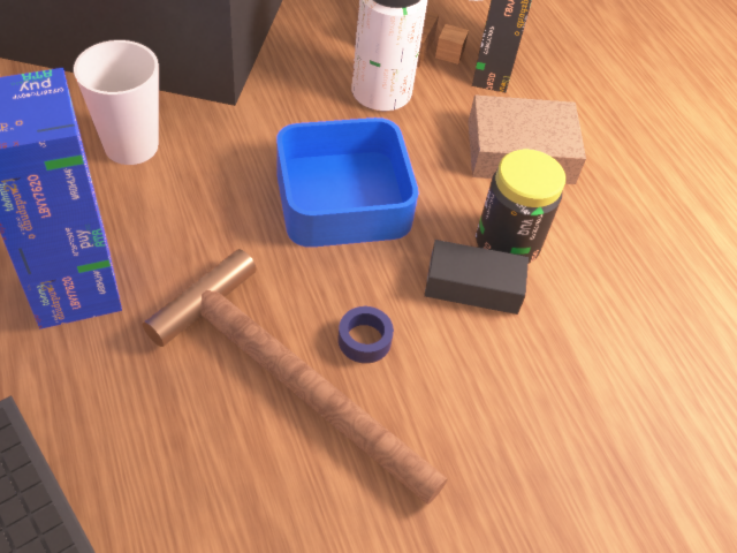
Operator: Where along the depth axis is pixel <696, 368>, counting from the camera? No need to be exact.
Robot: approximately 762 mm
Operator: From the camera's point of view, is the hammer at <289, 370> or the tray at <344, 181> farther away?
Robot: the tray
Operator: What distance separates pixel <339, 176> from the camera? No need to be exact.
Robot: approximately 860 mm
